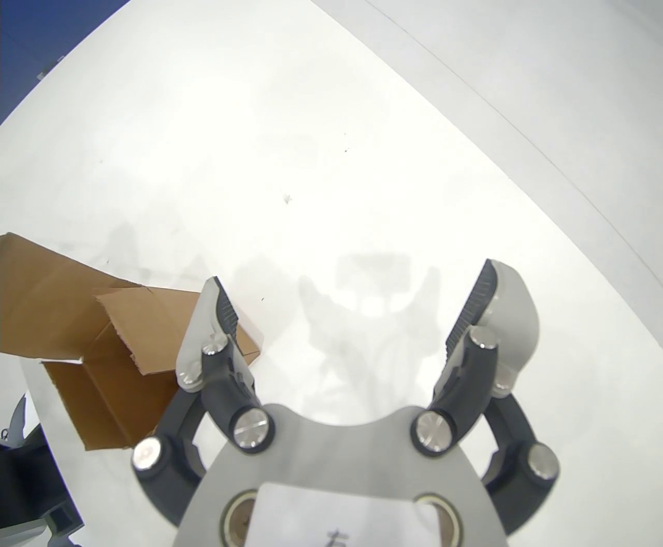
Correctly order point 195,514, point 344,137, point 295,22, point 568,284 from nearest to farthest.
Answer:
1. point 195,514
2. point 568,284
3. point 344,137
4. point 295,22

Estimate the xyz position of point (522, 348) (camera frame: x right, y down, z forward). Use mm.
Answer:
(54, 27, 73)

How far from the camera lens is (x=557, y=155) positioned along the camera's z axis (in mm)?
765

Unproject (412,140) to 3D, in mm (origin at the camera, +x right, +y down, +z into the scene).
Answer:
(71, -118, 245)

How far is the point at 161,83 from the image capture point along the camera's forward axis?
0.311m

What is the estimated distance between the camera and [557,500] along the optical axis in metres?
0.174

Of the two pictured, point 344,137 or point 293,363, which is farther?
point 344,137

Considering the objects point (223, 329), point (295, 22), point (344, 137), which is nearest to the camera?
point (223, 329)

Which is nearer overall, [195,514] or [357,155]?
[195,514]

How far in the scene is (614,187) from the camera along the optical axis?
732 mm

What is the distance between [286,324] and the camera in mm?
228

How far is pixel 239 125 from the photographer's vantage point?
27.7 centimetres

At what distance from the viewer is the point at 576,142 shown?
0.768 m

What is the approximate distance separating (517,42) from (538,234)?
1.108 metres

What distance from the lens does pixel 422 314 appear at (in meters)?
0.214

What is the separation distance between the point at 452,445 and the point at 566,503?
250 mm

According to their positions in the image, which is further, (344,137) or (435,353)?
(344,137)

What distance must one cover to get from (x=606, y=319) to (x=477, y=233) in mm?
125

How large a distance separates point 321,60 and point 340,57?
2.1 centimetres

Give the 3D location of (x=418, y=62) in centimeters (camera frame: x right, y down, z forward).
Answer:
(28.0, -71.7, 88.0)

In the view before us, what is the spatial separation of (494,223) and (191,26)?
0.479 m

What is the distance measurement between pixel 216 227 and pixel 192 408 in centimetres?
21.8

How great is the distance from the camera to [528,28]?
0.861 m
